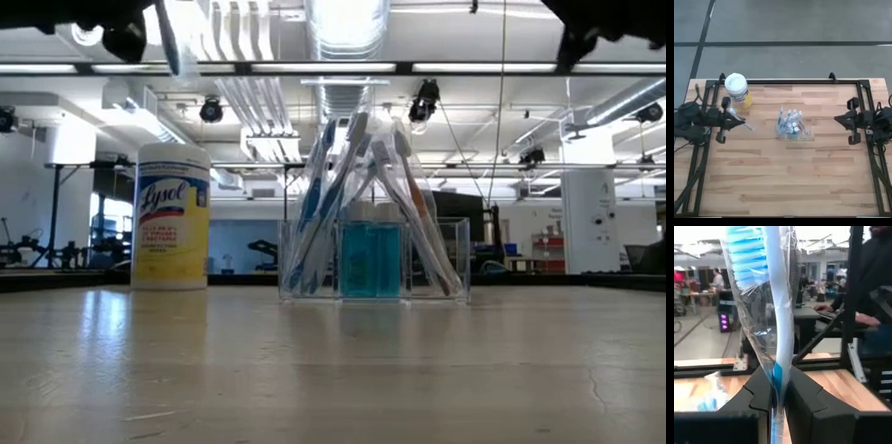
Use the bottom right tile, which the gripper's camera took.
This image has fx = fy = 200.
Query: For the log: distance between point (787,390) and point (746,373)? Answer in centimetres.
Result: 66.6 cm
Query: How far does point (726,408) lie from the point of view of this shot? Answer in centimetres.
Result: 5.8 cm
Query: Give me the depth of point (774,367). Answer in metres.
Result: 0.090 m
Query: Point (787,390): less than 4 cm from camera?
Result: no
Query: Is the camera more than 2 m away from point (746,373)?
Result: no
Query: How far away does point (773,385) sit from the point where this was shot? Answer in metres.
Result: 0.088 m
